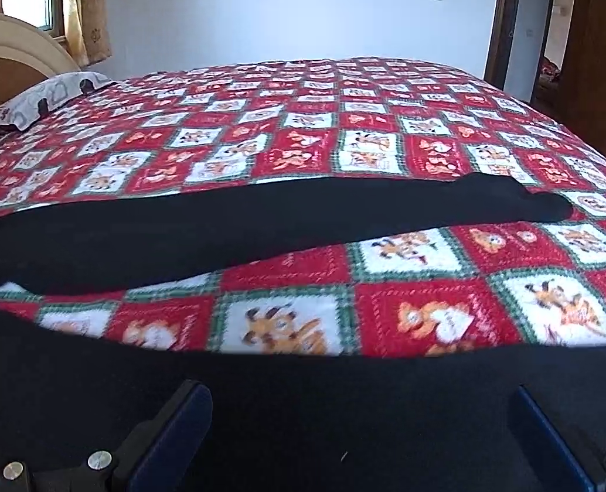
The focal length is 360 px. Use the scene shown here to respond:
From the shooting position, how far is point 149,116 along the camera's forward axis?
0.694 meters

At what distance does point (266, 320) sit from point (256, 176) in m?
0.234

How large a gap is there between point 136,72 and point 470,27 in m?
2.268

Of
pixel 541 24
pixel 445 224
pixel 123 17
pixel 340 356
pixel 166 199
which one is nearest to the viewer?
pixel 340 356

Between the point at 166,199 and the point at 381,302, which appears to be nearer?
the point at 381,302

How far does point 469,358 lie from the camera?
0.581 ft

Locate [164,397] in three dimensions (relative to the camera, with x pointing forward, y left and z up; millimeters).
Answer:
(176, 79, -80)

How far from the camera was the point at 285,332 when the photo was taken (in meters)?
0.216

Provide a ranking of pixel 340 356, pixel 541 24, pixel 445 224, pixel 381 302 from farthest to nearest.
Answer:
pixel 541 24, pixel 445 224, pixel 381 302, pixel 340 356

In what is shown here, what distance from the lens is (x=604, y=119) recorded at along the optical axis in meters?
1.739

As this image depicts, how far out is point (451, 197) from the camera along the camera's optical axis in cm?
35.4

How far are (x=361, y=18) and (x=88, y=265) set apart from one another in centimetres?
228.5

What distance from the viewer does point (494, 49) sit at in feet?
6.513

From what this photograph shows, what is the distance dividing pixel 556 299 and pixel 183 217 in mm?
335

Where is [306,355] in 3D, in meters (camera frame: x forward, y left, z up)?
(0.194, -0.001, -0.060)

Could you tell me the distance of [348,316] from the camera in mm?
221

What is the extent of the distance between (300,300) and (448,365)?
0.344 feet

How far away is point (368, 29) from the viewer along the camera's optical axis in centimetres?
199.6

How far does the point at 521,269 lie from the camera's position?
236 mm

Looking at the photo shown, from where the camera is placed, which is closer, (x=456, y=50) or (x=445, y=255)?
(x=445, y=255)

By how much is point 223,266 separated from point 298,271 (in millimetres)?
61

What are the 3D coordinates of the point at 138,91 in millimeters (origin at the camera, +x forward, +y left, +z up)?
(1024, 556, 511)

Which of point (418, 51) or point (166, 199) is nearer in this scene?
point (166, 199)
